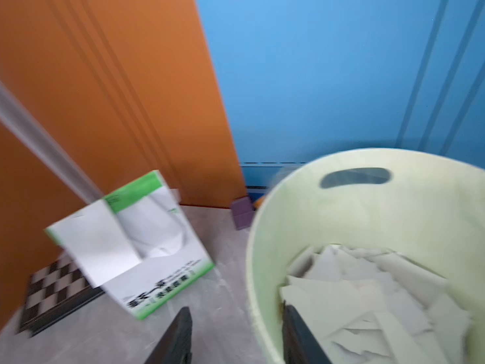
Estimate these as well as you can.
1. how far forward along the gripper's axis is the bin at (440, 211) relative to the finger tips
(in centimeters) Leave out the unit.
16.9
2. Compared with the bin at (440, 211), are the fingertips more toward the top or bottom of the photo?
bottom
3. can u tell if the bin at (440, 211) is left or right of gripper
right
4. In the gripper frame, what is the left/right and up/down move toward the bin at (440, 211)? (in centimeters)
right 24.4, down 5.0
